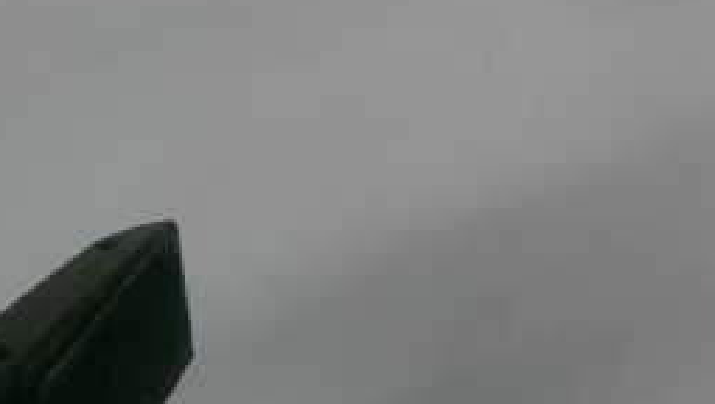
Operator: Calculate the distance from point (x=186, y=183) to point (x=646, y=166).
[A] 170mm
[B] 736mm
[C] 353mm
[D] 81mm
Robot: [A]
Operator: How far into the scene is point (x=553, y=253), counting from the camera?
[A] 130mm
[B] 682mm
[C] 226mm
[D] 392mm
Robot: [C]
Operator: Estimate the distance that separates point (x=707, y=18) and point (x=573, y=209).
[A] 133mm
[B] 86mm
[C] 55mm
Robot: [B]
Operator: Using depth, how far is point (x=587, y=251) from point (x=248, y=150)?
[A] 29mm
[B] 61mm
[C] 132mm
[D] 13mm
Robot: [C]
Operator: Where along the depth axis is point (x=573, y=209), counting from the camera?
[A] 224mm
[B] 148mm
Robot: [A]
